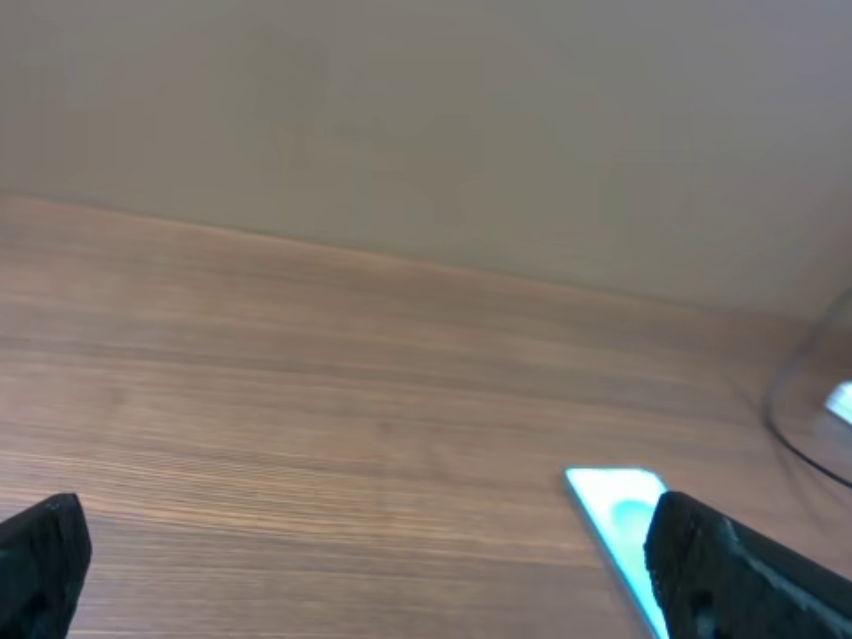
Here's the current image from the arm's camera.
How far does the hand have to reach forward to get level with the phone located at (616, 494)? Answer in a sentence.
=> The phone located at (616, 494) is 20.6 centimetres ahead.
lateral offset of the phone located at (616, 494) from the gripper fingers? Answer in a sentence.
=> It's 15.5 centimetres right.
